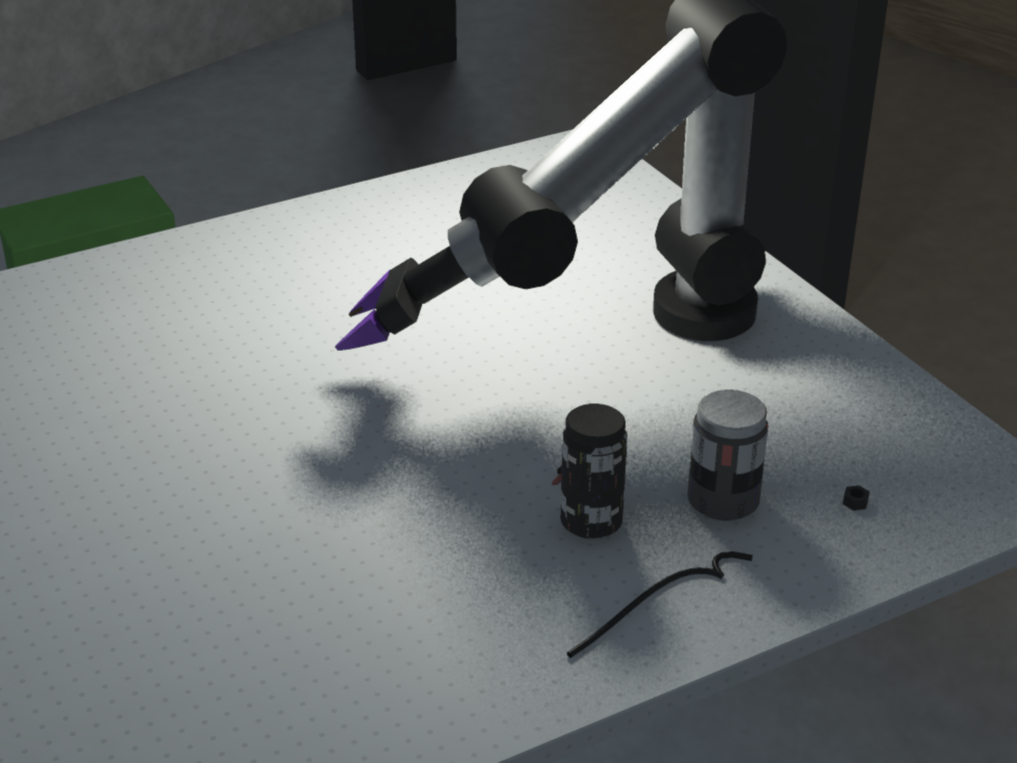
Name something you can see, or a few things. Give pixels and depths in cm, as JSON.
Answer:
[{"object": "nut", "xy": [856, 498], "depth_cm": 179.2}]

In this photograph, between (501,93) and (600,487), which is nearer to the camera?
(600,487)

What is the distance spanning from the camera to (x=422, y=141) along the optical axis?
4554 millimetres

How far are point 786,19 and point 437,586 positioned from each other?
87.71 inches

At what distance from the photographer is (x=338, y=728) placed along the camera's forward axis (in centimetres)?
153.1

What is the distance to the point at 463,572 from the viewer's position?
171.0 cm

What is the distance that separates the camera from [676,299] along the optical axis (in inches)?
82.02

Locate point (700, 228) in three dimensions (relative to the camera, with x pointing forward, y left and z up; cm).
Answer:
(200.8, -23.3, 18.5)

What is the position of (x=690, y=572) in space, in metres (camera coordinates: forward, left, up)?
(1.704, -0.188, -0.197)

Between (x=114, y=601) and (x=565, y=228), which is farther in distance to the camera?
(x=565, y=228)

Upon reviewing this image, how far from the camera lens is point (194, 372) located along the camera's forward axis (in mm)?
2009

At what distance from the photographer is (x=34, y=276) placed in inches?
86.23

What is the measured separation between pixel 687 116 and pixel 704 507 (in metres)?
0.453

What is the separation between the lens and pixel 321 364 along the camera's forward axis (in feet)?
6.640

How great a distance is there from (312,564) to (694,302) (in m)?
0.630

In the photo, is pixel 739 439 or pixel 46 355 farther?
pixel 46 355

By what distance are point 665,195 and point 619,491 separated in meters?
0.767

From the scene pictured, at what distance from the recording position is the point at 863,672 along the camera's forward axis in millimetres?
2882
